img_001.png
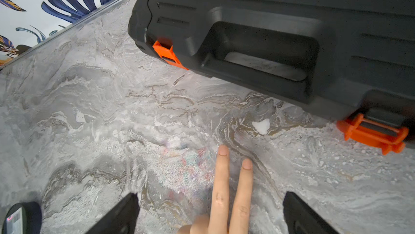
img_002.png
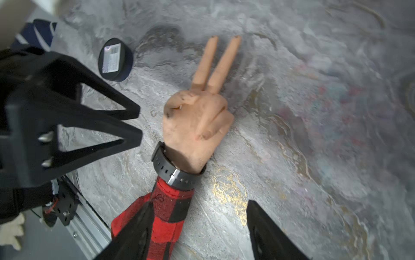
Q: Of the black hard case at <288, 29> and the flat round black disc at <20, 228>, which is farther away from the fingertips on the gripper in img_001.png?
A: The flat round black disc.
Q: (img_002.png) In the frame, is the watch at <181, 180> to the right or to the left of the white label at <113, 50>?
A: Right.
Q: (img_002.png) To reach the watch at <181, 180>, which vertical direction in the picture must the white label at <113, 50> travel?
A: Down.
